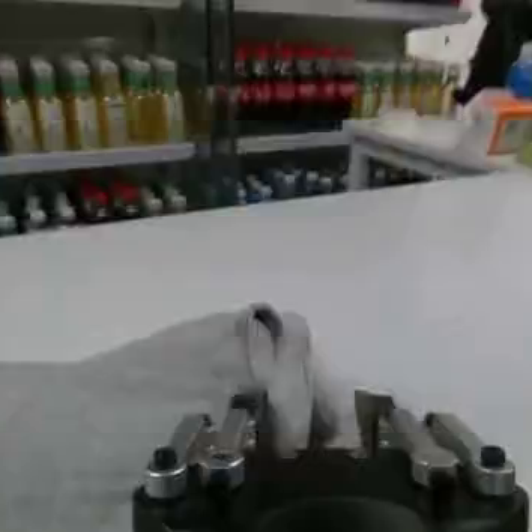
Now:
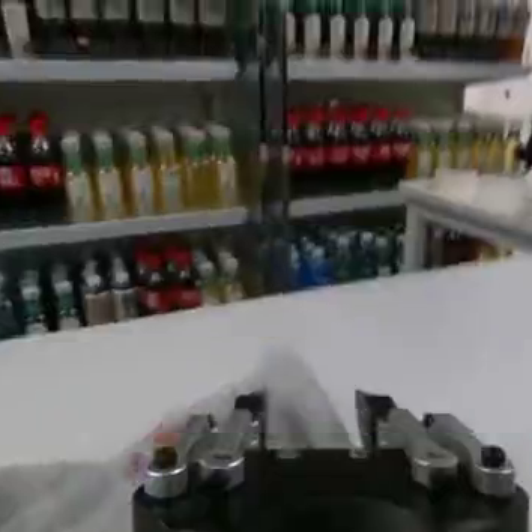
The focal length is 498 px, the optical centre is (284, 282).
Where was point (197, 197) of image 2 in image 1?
[143, 131]
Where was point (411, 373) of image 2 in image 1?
[355, 264]
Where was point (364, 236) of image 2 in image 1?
[308, 176]
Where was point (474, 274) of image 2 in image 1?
[411, 194]
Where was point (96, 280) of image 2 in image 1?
[40, 215]
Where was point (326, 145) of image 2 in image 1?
[273, 81]
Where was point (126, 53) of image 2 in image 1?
out of view
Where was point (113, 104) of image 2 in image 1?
[49, 31]
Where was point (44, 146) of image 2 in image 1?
out of view
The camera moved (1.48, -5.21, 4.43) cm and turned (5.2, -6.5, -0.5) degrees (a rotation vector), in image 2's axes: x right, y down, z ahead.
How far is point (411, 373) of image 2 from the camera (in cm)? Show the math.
Same point in image 1: (355, 264)
Lens distortion: small
Without the rotation = (355, 264) rotated by (-5.2, 6.5, 0.5) degrees = (414, 310)
Disparity in y = 310 - 373 = -63 px
Pixels from centre = 310 - 282 = 28 px
Depth = (focal length * move down - pixels from centre * move ahead) / disparity = (498 * (-5.21) - 28 * 4.43) / (-63) = (-2594.58 - 124.04) / (-63) = -2718.62 / (-63) = 43.2 cm
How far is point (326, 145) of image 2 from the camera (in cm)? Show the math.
Same point in image 1: (273, 81)
Lens distortion: small
Without the rotation = (273, 81) rotated by (-5.2, 6.5, 0.5) degrees = (331, 131)
Disparity in y = 131 - 145 = -14 px
Pixels from centre = 131 - 282 = -151 px
Depth = (focal length * move down - pixels from centre * move ahead) / disparity = (498 * (-5.21) - (-151) * 4.43) / (-14) = (-2594.58 - (-668.93)) / (-14) = -1925.65 / (-14) = 137.5 cm
